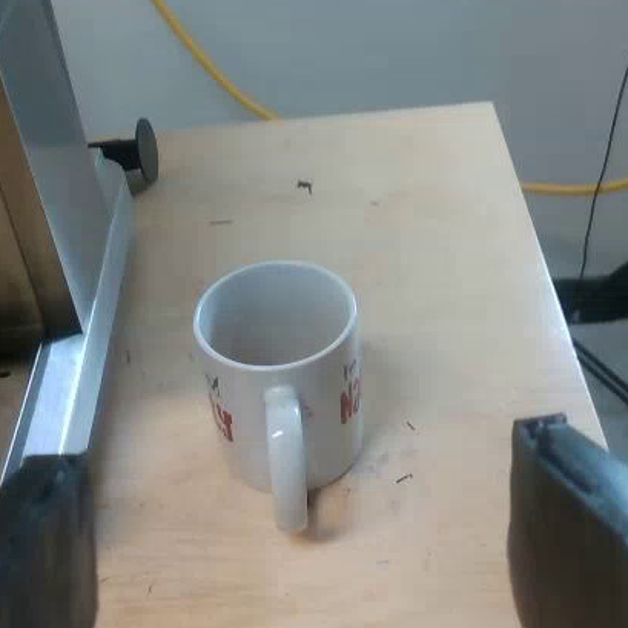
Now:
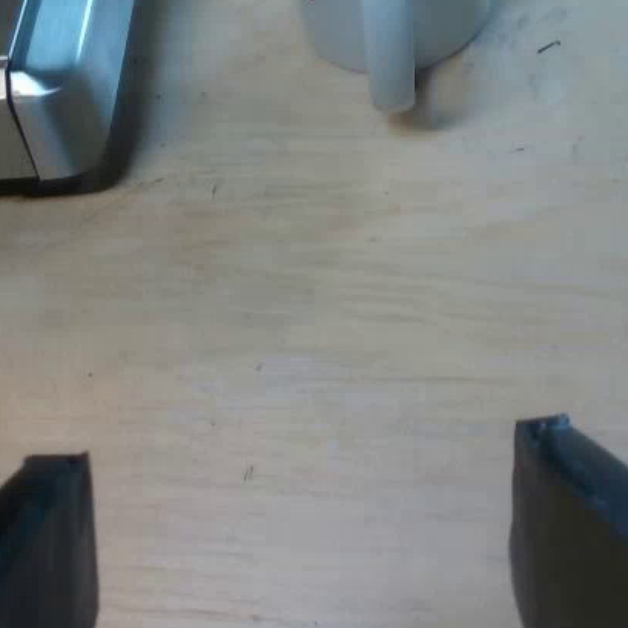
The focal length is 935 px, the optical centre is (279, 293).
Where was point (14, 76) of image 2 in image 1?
hidden
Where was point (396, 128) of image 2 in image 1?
[293, 539]
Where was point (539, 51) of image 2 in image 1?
[397, 481]
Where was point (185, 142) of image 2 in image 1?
[126, 546]
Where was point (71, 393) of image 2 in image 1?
out of view
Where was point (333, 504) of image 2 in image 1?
out of view
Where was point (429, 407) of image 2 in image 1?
out of view
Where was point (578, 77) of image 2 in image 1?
[426, 504]
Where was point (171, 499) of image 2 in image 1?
out of view
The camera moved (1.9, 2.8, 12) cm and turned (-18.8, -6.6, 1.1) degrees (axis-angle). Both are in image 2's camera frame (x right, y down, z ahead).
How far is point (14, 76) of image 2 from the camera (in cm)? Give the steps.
Match in image 1: hidden, so can't triangulate
Depth: about 33.7 cm
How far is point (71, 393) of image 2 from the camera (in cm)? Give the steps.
Match in image 1: out of view, so can't triangulate
Depth: about 32.7 cm
